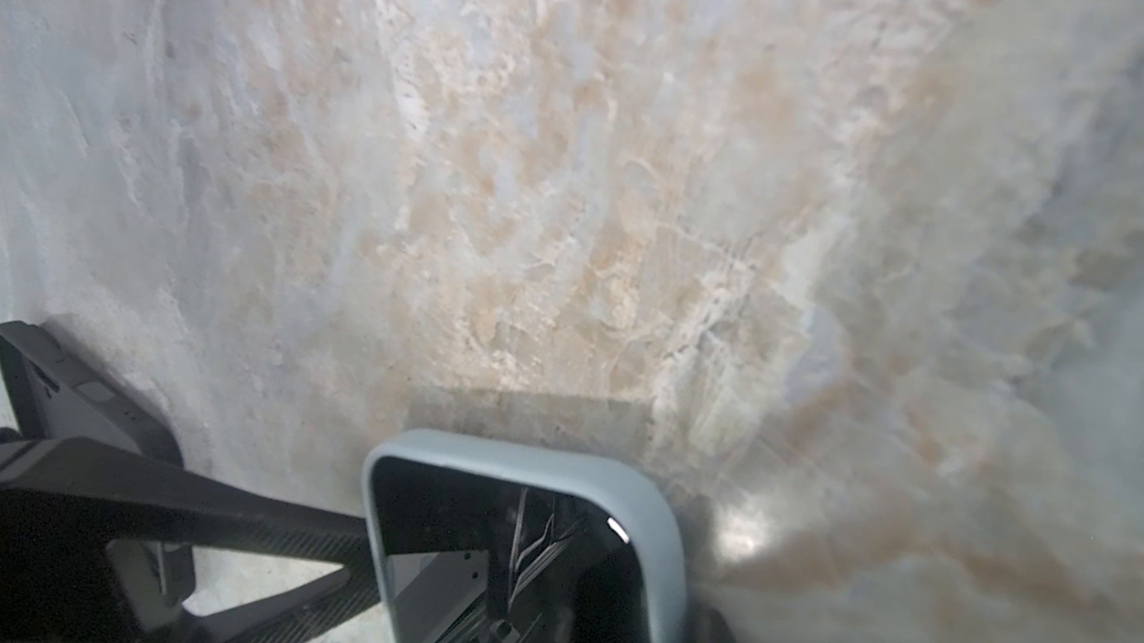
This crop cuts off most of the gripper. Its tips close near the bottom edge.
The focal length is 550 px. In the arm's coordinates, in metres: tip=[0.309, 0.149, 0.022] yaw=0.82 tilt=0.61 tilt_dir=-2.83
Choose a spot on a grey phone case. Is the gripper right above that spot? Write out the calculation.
Grey phone case: pixel (665, 556)
Going straight down, the gripper lands at: (624, 641)
Gap right in the image: about 0.006 m
Gap up in the image: about 0.017 m
Image right, in the arm's axes = (cos(yaw), sin(yaw)) = (cos(0.82), sin(0.82)) = (0.682, 0.731)
Image up, in the arm's axes = (-sin(yaw), cos(yaw)) = (-0.731, 0.682)
Move = gap right * image right + gap up * image up = 0.006 * (0.682, 0.731) + 0.017 * (-0.731, 0.682) = (-0.008, 0.016) m
New position = tip + move = (0.309, 0.149) + (-0.008, 0.016) = (0.301, 0.165) m
Distance to move = sqrt((-0.008)^2 + 0.016^2) = 0.018 m
Lined up (within 0.02 m)? 0.018 < 0.02, so yes
